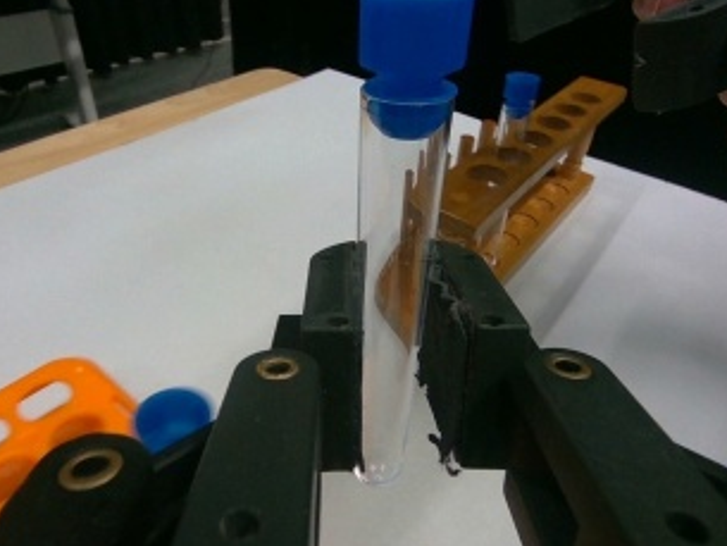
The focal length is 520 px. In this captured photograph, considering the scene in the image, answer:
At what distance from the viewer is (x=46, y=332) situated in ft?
0.879

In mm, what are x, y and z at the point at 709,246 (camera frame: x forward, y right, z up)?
(390, 255, 19)

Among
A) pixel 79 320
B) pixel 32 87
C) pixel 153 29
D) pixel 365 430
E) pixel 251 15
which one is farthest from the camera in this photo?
pixel 153 29

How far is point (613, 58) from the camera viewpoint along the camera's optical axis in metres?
0.840

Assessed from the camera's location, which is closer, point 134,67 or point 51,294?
point 51,294

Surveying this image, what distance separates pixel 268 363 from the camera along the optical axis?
7.4cm

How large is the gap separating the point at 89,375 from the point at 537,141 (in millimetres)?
267

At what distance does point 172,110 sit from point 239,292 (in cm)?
31.9

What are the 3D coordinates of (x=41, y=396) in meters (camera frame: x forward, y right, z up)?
(0.238, -0.152, -0.059)

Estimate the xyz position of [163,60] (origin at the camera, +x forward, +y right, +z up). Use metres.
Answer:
(2.288, -0.904, 0.957)

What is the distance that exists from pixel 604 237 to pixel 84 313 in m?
0.351

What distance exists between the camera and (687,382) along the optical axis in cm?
28.4

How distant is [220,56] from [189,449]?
2621 millimetres

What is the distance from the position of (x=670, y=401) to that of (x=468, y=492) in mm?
128

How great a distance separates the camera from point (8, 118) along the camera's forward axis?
5.804 ft

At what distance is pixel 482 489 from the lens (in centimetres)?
22.5

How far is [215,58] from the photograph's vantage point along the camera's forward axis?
2.367 metres

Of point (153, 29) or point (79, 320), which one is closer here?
point (79, 320)

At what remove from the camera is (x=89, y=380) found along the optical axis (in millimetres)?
191

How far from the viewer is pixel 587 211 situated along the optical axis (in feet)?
1.350

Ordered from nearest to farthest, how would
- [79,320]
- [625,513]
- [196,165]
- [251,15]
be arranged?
[625,513]
[79,320]
[196,165]
[251,15]

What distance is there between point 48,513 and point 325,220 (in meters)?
0.325

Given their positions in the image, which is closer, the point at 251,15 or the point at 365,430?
the point at 365,430
